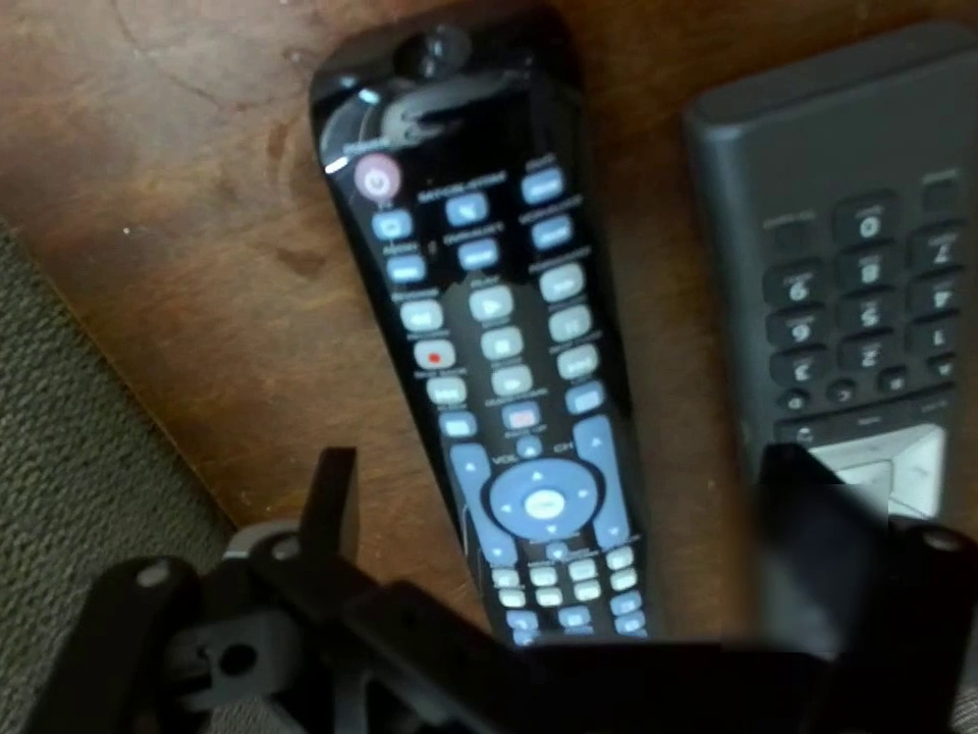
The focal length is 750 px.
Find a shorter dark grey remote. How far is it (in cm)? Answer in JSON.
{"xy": [845, 184], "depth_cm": 13.3}
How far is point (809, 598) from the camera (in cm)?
14.0
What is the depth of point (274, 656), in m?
0.117
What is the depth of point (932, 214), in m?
0.135
